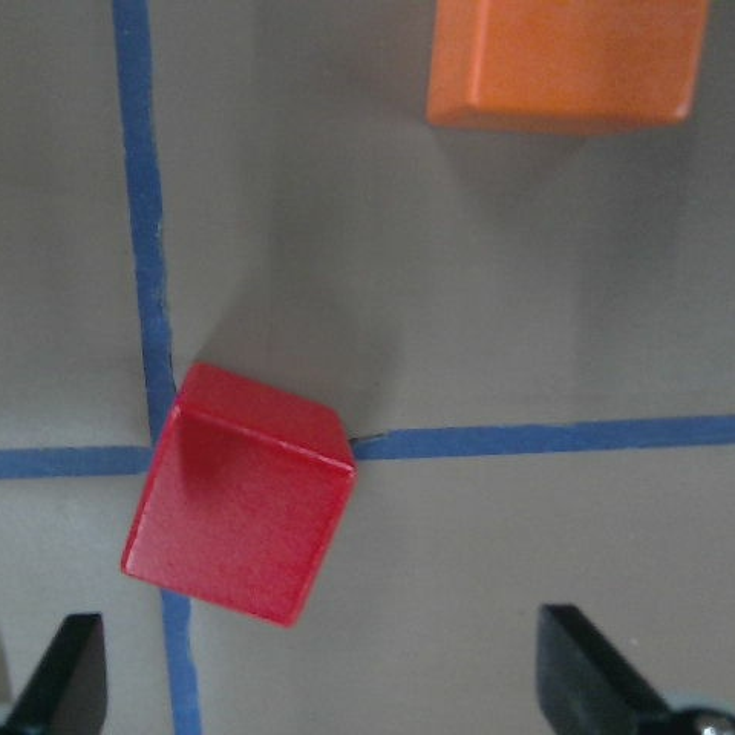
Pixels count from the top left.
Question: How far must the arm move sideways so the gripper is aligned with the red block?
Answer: 1.5 cm left

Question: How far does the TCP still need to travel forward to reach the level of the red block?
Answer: 2.3 cm

